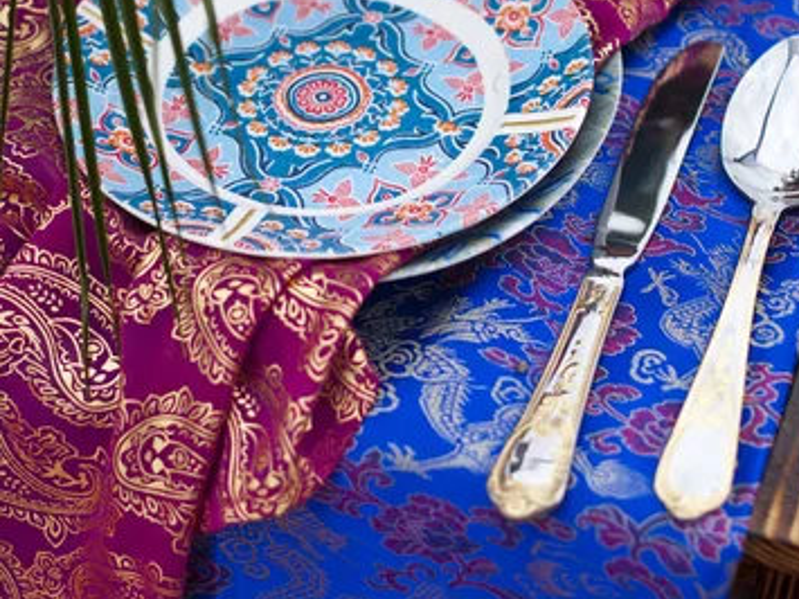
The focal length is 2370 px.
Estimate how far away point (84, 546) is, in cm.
75.2
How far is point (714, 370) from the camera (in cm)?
73.9
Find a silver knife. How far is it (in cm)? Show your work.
Location: (602, 284)
Edges: (516, 519), (705, 41)
Apparent span = sqrt((705 - 516)^2 + (519 - 41)^2) = 514 px
Real span ≈ 16.5 cm
Depth = focal length * real span / apparent span = 2370 * 16.5 / 514 = 76.1 cm
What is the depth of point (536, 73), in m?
0.802
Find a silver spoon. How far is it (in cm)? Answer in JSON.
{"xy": [777, 176], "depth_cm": 79.7}
